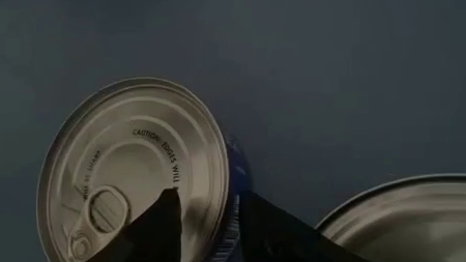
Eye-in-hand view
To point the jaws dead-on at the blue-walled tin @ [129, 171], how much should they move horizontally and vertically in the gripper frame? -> 30 mm to the left and 8 mm up.
